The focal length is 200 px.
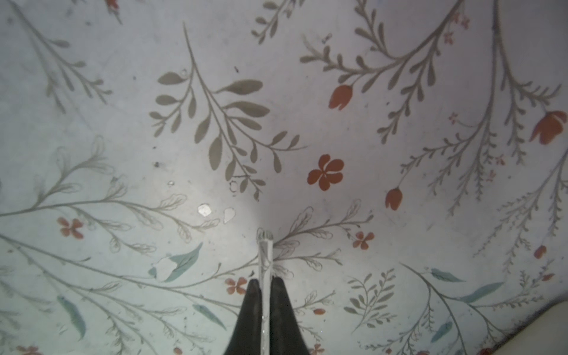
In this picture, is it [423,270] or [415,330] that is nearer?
[423,270]

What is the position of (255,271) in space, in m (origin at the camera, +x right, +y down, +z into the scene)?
(-0.007, 0.051, 0.113)

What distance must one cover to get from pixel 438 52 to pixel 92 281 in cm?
19.3

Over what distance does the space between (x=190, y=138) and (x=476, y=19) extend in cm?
11.8

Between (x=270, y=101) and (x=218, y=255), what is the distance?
0.078 metres

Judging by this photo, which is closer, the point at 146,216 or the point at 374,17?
the point at 374,17

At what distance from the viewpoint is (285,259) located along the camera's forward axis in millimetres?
111

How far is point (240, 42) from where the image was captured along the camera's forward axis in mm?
72

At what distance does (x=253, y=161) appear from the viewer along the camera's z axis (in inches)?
3.51

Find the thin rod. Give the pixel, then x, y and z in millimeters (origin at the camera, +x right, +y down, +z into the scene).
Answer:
(265, 255), at (-1, 41, 109)

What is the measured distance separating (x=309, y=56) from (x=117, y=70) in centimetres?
7.1

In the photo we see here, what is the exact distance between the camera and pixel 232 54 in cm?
7.4

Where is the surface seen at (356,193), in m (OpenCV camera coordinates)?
(0.044, 0.008, 0.098)

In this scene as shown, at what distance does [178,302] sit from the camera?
11.8 cm

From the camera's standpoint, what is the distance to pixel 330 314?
0.429 feet

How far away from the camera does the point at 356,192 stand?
9.8 centimetres

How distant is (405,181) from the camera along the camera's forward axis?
9.8 centimetres
